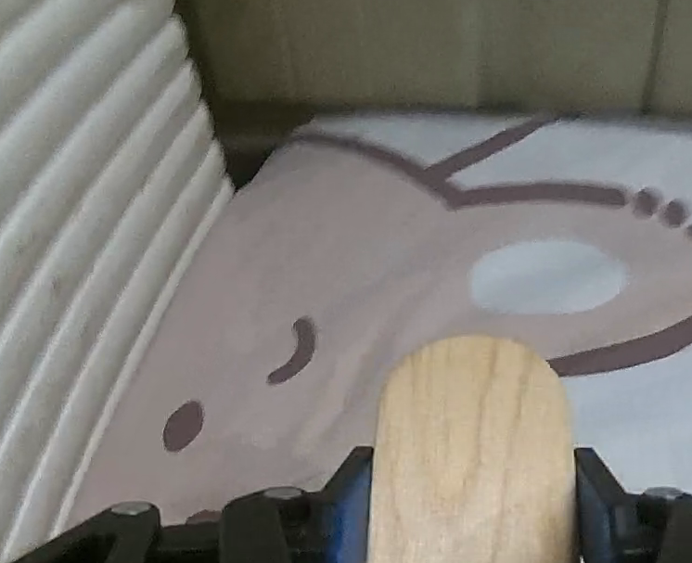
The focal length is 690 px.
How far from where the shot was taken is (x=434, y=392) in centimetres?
14.3

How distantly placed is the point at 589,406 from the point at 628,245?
88 millimetres

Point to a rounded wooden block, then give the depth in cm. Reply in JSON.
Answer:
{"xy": [472, 462], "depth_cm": 13.0}

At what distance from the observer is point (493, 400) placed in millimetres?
139

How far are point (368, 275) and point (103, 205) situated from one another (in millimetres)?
118

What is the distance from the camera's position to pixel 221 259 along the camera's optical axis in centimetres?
33.1

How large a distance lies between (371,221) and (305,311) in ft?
0.188

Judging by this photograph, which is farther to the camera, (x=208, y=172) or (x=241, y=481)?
(x=208, y=172)

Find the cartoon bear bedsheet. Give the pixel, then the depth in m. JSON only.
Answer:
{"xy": [662, 276], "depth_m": 0.274}

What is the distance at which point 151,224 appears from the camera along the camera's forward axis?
12.08 inches

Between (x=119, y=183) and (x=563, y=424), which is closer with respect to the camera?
(x=563, y=424)

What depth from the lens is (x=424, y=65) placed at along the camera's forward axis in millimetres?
364

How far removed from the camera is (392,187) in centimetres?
33.7

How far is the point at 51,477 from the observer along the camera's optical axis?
0.250m

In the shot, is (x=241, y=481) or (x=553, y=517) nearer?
(x=553, y=517)

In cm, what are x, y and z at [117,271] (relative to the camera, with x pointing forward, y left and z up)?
(28.7, 9.9, 0.5)

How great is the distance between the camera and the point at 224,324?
30.1 centimetres

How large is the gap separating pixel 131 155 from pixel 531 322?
0.183 meters

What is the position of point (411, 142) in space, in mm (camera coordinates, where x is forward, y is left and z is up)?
(354, -33, 72)
